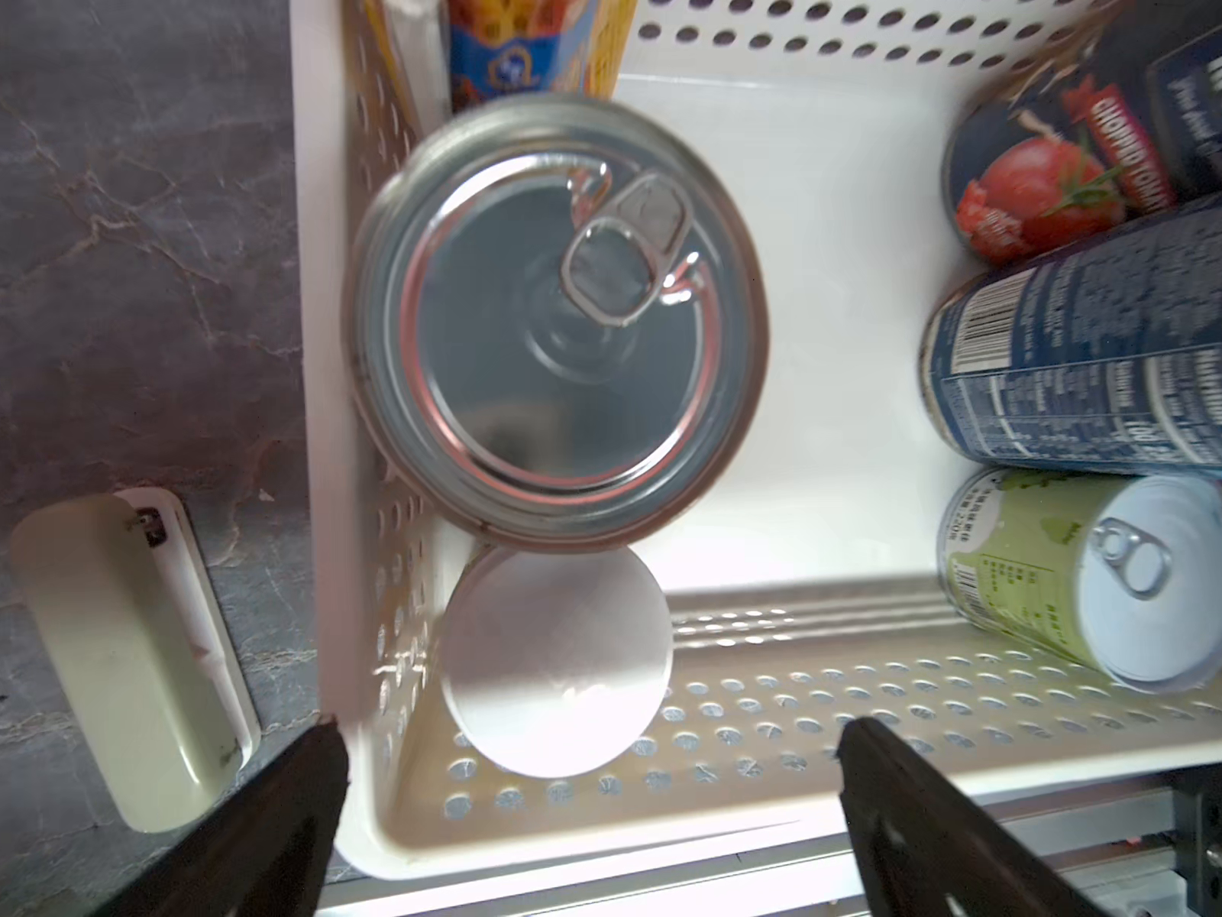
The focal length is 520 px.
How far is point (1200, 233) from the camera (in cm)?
14.4
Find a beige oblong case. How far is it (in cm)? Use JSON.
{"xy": [127, 651], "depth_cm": 16.0}
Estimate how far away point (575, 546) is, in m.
0.107
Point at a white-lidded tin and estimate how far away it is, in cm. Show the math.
Pixel: (555, 659)
Edges: (433, 661), (672, 663)
Size in the image = √((672 - 433)² + (663 - 661)²) = 239 px
True size ≈ 6.7 cm
Distance = focal length × true size / size in the image = 520 × 6.7 / 239 = 14.6 cm
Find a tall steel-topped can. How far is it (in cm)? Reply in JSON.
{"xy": [560, 317], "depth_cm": 10.8}
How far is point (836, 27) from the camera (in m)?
0.193
